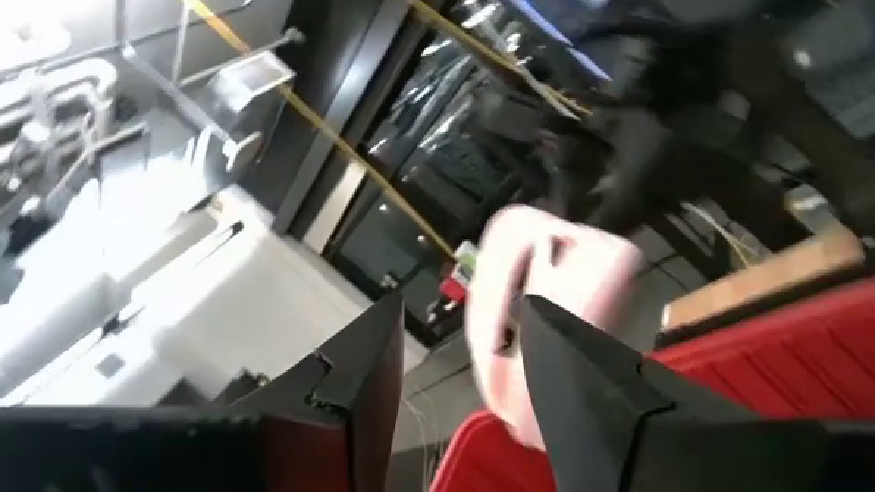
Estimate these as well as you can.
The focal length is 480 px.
**Question:** side-to-side offset of the pink slide from fingertips
Round it. Spell it out.
**Answer:** Right five centimetres.

**Question:** What forward advance puts the fingertips level with the pink slide? Round it. Spell it out.
**Answer:** Thirteen centimetres.

